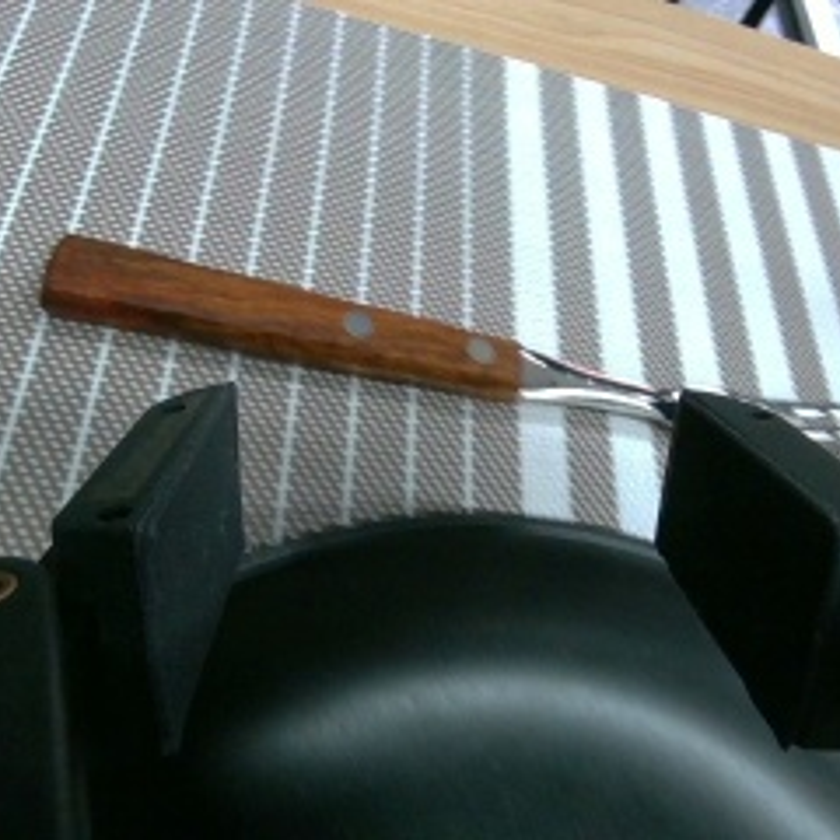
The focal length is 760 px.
**How far should the jaws open to grab the wooden handle?**
0.6 inches.

**Now determine: the wooden handle or the grey-and-white striped placemat, which is farther from the camera?**
The grey-and-white striped placemat.

**Give the depth of the black plate relative to the camera.**
4.1 inches.

**how long is the wooden handle**
3.9 inches.

